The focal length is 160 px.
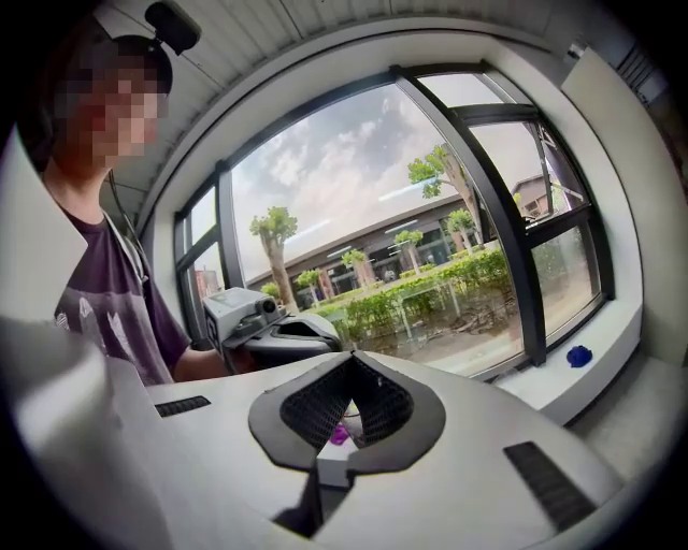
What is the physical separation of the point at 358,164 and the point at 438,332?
106.7 centimetres

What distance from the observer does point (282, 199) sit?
103.2cm

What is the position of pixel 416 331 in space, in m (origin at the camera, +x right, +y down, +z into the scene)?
(0.388, 0.319, 0.811)

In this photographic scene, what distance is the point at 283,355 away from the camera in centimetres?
13.6

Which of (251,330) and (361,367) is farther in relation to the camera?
(251,330)

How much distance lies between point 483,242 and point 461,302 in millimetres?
334

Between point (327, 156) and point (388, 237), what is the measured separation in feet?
2.235

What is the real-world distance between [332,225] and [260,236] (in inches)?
21.48

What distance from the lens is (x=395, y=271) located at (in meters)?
0.845

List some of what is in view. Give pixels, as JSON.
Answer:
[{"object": "window", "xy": [430, 237]}, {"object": "sill", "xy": [559, 392]}]

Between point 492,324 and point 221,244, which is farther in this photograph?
point 221,244

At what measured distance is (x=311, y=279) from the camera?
0.978 metres

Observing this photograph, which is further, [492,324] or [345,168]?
[345,168]

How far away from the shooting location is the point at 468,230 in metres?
0.704

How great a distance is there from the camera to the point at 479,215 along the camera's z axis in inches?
26.62

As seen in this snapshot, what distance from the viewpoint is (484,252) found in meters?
0.681

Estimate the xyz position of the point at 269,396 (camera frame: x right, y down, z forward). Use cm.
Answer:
(-3.1, 5.2, 5.4)

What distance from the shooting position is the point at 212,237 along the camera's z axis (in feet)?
3.562
